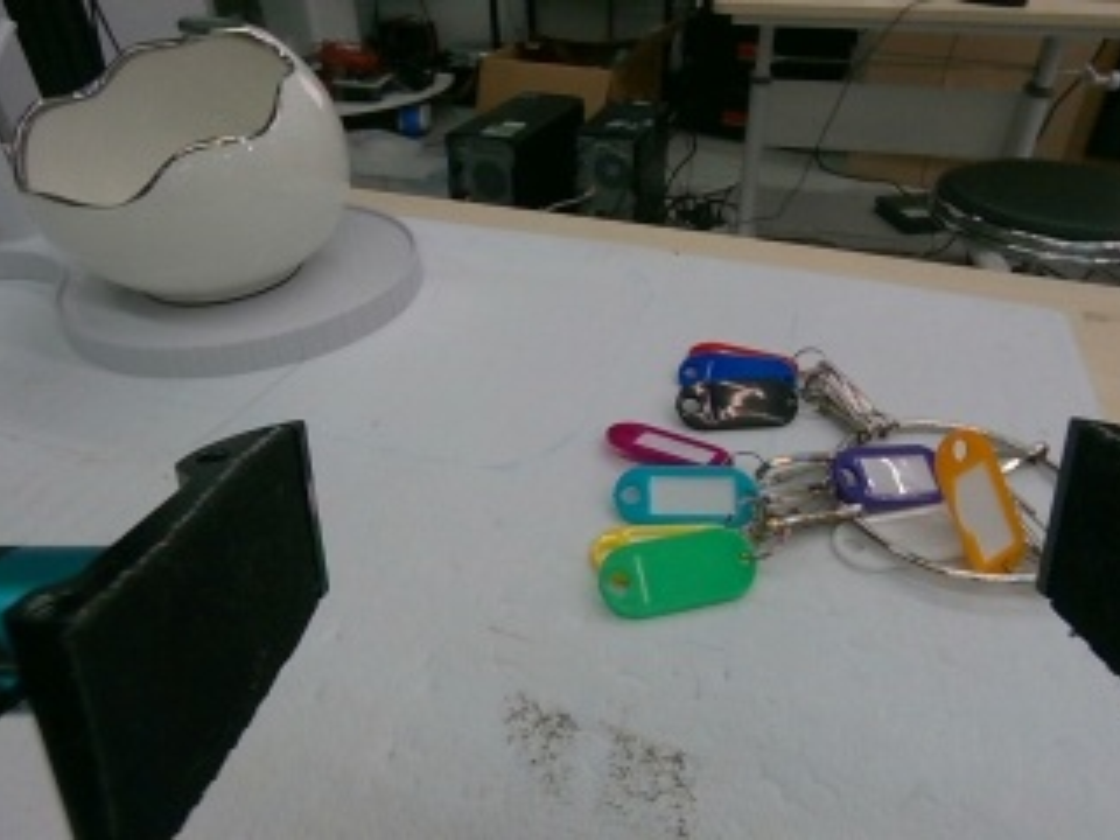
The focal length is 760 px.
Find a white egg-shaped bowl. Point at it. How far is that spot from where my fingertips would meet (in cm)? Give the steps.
Where the fingertips would meet: at (658, 463), depth ≈ 11.2 cm
White egg-shaped bowl: at (183, 169), depth ≈ 28.3 cm
Ahead = object depth - fingertip depth = 28.3 - 11.2 = 17.1 cm
Right of the fingertips ≈ -16.4 cm
Down from the fingertips ≈ -10.0 cm
Straight-line distance = √(ahead² + right² + down²) = √(17.1² + (-16.4)² + (-10.0)²) = 25.7 cm
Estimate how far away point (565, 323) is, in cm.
35.5
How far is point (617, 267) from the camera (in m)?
0.40
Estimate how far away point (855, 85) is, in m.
1.91
